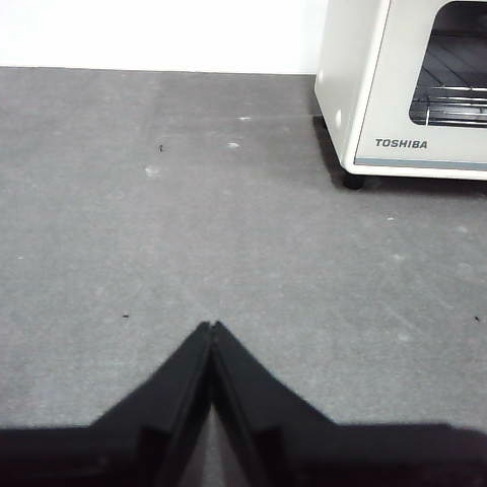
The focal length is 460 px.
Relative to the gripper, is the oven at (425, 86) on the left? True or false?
False
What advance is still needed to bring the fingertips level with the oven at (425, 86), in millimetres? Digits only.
253
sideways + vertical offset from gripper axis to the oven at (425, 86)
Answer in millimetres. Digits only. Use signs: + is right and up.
156, 60
